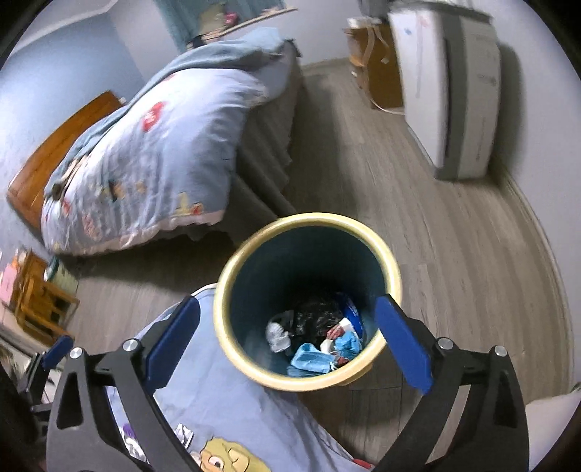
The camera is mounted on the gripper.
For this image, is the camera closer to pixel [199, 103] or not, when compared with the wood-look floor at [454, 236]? yes
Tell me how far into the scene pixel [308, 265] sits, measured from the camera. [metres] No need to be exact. about 0.43m
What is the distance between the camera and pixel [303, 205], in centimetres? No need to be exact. about 76cm
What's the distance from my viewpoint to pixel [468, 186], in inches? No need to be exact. about 22in
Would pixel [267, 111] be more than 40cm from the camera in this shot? yes
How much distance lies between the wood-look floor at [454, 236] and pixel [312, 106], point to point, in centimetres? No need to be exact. about 123cm
